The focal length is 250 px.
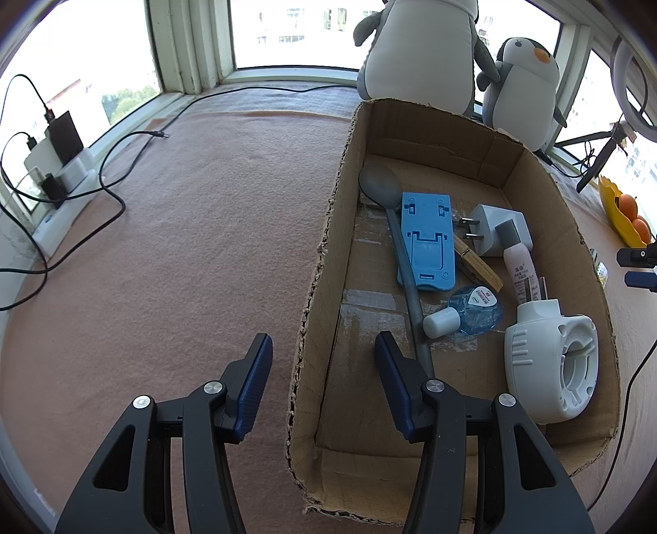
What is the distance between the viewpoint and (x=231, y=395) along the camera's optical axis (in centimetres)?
7.4

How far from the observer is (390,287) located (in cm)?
14.9

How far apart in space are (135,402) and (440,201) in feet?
0.677

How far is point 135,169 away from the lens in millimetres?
228

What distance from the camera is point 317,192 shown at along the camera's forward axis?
0.648 feet

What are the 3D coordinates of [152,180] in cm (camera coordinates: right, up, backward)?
(-18.2, 9.9, -21.2)

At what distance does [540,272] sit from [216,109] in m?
0.460

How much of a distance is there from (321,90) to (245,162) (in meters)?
0.254

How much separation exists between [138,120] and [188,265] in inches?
14.61

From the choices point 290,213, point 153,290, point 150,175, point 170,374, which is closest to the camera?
point 170,374

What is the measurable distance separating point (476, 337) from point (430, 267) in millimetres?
53

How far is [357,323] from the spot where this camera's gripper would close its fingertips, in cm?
2.0

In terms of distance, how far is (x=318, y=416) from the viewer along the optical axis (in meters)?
0.103

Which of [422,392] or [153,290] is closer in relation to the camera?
[422,392]

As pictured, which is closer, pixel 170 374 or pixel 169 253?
pixel 170 374

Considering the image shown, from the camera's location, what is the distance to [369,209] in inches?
7.19

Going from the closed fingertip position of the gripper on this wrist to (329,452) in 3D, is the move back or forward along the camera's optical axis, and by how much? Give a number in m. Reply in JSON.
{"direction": "back", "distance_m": 0.031}

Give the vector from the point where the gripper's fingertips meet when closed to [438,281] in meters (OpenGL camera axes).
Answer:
(0.069, 0.030, -0.010)

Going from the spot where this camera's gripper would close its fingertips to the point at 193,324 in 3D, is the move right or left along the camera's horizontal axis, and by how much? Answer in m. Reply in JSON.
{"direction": "left", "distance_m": 0.079}

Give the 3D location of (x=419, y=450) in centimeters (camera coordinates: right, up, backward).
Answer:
(4.8, -9.0, -9.8)

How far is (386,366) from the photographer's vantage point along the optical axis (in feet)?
0.328

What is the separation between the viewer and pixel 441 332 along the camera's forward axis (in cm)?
11.8

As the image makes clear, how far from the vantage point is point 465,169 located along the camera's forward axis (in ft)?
0.695

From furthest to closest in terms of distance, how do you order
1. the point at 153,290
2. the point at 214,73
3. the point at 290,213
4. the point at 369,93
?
1. the point at 214,73
2. the point at 369,93
3. the point at 290,213
4. the point at 153,290

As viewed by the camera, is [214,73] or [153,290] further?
[214,73]

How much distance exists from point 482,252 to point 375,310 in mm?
94

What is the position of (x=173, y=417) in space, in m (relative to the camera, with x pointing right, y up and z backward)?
(-0.050, -0.048, -0.063)
